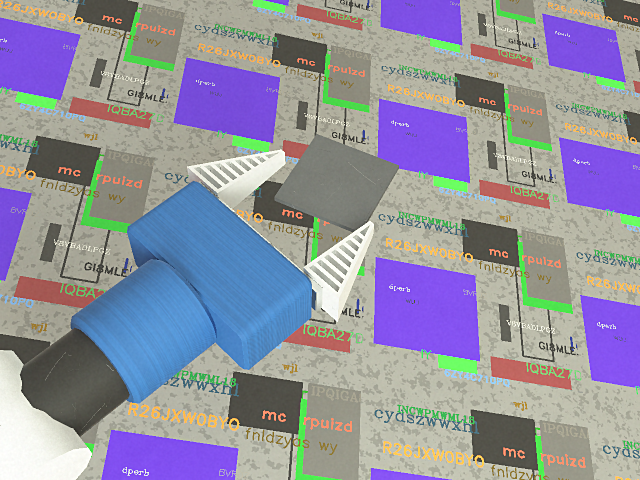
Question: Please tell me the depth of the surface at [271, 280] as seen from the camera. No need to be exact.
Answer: I'd estimate 56 cm.

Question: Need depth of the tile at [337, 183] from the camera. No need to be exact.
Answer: I'd say 63 cm.

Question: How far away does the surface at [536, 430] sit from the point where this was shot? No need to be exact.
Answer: About 75 cm from the camera.

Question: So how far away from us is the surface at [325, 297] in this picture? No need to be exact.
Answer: Maybe 58 cm.

